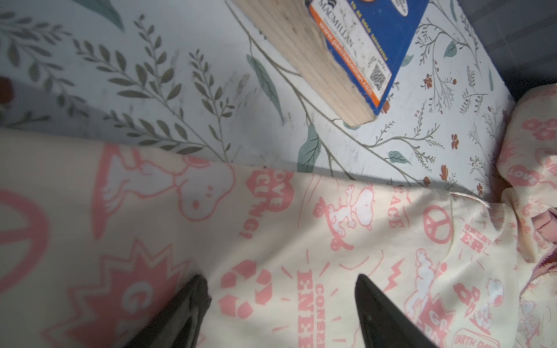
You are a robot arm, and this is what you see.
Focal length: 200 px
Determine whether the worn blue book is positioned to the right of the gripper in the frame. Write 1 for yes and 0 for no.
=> 1
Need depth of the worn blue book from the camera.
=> 0.120 m
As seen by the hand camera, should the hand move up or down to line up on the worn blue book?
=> up
